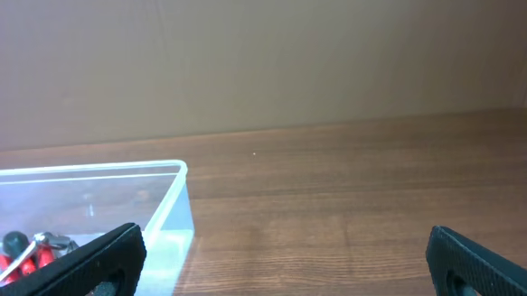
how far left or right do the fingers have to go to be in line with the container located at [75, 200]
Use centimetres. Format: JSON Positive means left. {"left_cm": 26.1}
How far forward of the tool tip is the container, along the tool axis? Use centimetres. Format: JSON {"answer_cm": 21.6}
